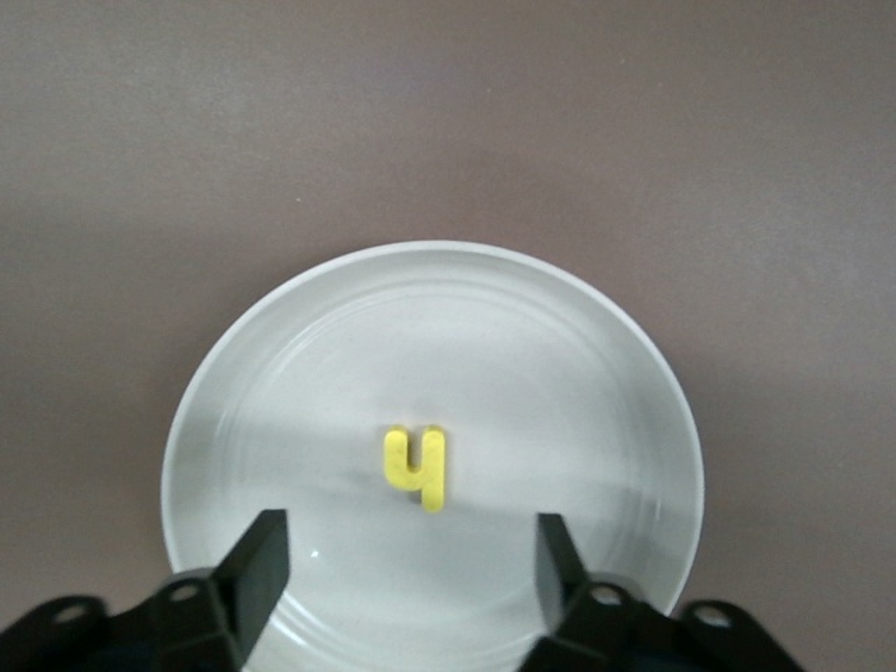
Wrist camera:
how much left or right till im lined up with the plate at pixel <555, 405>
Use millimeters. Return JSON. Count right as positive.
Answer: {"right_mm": 52}
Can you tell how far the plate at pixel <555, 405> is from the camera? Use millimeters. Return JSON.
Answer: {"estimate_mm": 213}
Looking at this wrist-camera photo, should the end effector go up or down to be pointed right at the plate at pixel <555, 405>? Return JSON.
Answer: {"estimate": "up"}
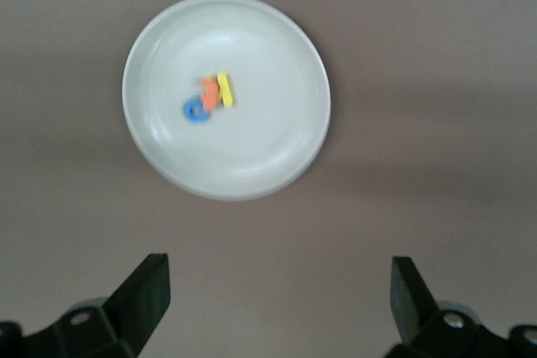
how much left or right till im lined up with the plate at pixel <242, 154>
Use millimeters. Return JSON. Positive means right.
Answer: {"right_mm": -57}
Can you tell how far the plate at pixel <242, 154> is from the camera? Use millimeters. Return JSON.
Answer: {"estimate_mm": 397}
